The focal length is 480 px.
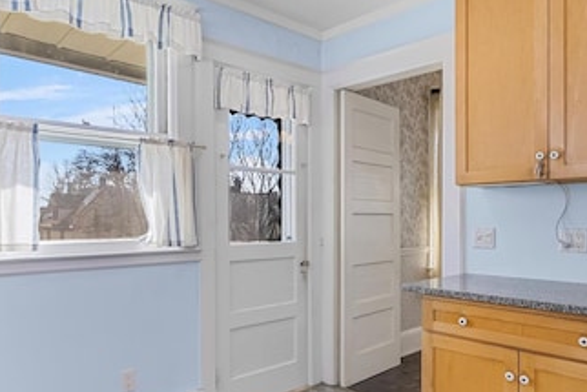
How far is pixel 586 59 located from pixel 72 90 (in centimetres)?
233

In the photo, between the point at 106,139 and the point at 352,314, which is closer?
the point at 106,139

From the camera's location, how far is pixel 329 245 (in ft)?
11.8

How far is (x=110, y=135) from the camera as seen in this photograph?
242 centimetres

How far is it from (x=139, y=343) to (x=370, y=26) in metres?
2.55

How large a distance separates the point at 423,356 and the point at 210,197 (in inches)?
57.3

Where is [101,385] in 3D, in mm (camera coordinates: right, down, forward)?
(-1001, 981, 2347)

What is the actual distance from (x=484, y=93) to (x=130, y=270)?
1.99m

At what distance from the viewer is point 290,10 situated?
3.27 meters

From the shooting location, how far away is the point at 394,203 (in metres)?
4.08

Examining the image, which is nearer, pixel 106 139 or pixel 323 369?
pixel 106 139

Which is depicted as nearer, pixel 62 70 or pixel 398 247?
pixel 62 70

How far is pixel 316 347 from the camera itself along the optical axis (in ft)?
11.6

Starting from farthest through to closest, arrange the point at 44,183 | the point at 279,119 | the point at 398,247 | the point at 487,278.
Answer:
the point at 398,247, the point at 279,119, the point at 487,278, the point at 44,183

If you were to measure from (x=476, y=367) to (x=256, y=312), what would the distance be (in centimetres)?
145

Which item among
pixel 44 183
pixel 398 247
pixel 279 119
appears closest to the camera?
pixel 44 183

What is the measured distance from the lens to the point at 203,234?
2819 millimetres

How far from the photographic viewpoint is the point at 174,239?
8.40ft

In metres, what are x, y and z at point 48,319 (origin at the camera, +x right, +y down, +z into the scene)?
(-1.18, 0.60, 2.17)

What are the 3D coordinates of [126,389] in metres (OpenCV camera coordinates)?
(-0.90, 1.03, 2.44)

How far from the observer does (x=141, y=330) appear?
252cm

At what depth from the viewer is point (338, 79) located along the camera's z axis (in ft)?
11.7

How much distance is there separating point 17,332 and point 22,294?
0.18 m
